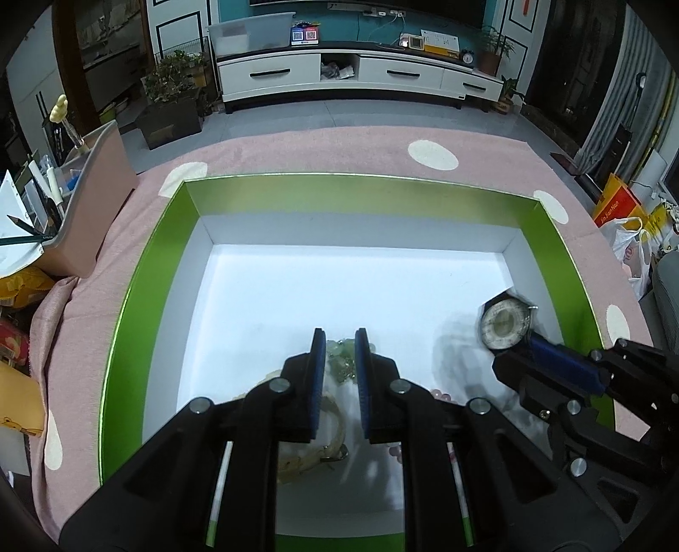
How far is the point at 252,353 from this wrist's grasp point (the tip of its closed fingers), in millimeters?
70

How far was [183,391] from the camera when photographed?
0.463ft

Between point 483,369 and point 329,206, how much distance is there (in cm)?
16.3

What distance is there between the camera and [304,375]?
3.45 inches

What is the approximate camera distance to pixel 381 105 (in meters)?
1.44

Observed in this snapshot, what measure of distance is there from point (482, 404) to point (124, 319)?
0.16 meters

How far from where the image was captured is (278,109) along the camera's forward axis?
1349 mm

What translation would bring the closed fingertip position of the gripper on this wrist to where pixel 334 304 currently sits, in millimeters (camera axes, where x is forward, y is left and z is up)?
(56, 3, 10)

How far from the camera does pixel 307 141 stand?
30.6 centimetres

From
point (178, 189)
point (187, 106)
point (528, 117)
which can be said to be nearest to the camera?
point (178, 189)

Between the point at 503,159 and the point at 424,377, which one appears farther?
the point at 503,159

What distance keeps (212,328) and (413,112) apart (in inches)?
68.40

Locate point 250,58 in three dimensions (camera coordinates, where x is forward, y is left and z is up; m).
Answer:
(1.047, 0.501, 1.182)

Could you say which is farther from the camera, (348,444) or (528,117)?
(528,117)

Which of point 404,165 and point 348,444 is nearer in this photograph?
point 348,444

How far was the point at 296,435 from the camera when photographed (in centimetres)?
6.5

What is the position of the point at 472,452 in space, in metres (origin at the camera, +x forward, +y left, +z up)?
(0.051, -0.037, -0.050)

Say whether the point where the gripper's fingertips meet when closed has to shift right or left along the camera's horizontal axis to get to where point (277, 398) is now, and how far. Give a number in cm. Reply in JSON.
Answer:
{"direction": "left", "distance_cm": 1.9}

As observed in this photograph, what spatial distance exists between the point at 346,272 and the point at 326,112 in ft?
4.79

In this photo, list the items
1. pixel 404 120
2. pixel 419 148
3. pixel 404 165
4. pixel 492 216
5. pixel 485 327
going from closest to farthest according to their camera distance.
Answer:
1. pixel 485 327
2. pixel 492 216
3. pixel 404 165
4. pixel 419 148
5. pixel 404 120

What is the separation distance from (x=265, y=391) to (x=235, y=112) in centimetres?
175.4

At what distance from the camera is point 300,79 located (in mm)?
1250

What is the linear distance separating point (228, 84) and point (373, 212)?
62.30 inches

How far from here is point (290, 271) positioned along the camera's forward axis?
19.9 cm

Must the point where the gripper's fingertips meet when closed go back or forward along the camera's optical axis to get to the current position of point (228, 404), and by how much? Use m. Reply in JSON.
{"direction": "back", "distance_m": 0.057}

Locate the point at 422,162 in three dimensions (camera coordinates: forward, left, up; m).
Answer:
(0.300, -0.106, 0.135)

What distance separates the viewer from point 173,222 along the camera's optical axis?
0.474ft
